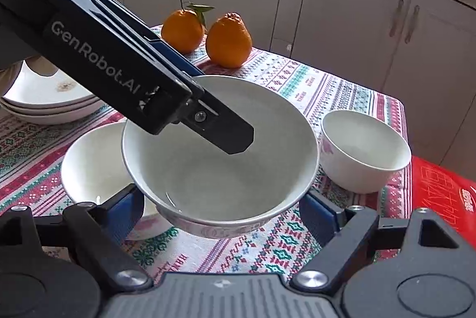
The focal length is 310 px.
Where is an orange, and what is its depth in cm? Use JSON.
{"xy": [229, 43], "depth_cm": 50.0}
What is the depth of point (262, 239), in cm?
24.6
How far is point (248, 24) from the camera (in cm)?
116.8
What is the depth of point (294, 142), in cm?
17.0
